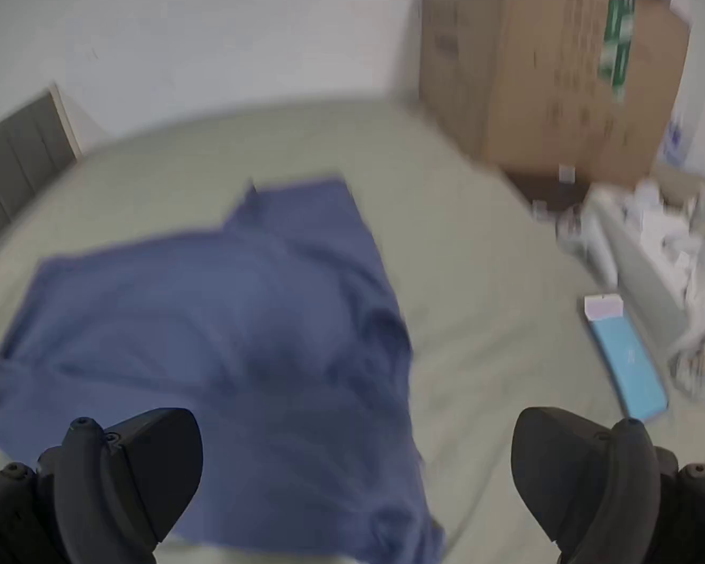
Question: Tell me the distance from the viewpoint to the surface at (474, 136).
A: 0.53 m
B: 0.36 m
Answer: A: 0.53 m

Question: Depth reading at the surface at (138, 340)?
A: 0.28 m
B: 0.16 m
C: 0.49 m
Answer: A: 0.28 m

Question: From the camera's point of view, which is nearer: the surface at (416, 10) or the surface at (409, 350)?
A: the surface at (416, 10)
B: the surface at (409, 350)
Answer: B: the surface at (409, 350)

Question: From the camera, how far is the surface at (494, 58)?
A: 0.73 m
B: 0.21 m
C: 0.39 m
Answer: C: 0.39 m

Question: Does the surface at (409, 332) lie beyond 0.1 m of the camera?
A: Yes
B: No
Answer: A: Yes

